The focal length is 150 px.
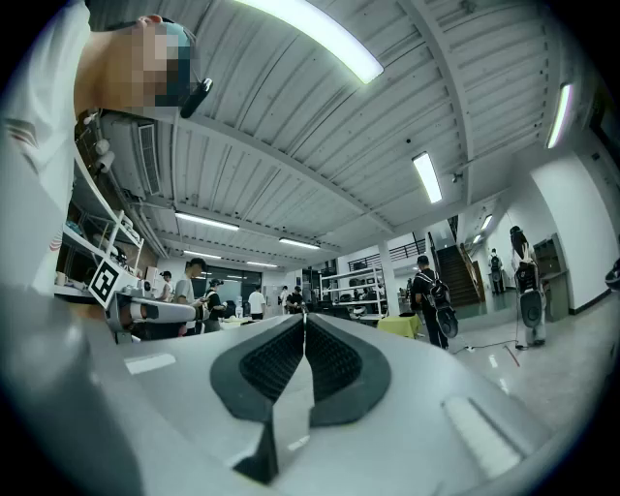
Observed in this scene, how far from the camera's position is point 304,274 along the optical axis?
5477 mm

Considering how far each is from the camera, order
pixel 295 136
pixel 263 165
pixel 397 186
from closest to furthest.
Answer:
pixel 295 136 < pixel 263 165 < pixel 397 186

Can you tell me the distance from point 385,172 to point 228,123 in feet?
7.532

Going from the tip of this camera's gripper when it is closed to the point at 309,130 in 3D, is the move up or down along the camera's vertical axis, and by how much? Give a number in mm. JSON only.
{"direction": "up", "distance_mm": 1374}

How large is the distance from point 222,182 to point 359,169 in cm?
218.7

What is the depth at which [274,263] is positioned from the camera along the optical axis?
5443 millimetres

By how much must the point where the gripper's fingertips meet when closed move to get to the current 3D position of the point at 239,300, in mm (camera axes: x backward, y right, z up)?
(-5214, -2644, -2211)

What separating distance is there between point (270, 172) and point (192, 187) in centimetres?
144.6

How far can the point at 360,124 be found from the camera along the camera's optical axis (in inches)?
53.89

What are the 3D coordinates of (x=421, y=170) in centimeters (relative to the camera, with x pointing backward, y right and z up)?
(-143.2, 143.3, 91.9)

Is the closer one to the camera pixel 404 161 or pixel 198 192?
pixel 404 161

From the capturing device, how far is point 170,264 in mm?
4484

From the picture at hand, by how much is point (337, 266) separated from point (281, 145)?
498.8 centimetres

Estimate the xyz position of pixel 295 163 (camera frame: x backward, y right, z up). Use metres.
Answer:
(-1.807, -0.141, 1.075)

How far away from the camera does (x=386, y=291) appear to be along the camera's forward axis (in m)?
3.573

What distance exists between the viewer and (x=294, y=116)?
4.243ft

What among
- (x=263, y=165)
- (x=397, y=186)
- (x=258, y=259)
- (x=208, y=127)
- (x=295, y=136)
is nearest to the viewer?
(x=208, y=127)

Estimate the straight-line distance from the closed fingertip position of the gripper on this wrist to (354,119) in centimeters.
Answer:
197.5

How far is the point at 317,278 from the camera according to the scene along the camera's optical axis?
5.535 meters

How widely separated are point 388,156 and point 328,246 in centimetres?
336.2

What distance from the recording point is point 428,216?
123.23 inches

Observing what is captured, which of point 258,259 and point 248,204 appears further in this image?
point 258,259

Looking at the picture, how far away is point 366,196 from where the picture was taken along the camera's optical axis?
2.598 metres

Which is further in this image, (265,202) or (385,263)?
(385,263)

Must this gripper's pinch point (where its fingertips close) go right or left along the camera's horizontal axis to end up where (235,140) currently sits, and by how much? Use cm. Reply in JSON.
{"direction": "left", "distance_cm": 76.5}

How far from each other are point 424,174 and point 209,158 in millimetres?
2889

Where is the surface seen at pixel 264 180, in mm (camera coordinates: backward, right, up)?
(-2181, -661, 1006)
